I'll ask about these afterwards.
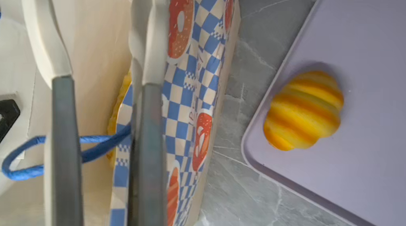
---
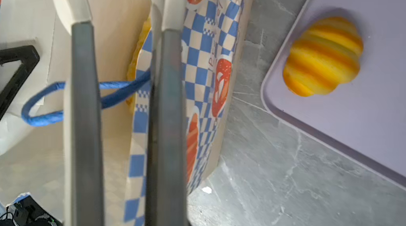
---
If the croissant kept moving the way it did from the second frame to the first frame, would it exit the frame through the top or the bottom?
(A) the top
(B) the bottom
(B)
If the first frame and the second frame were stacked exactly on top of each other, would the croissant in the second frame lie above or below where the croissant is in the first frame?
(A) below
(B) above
(B)
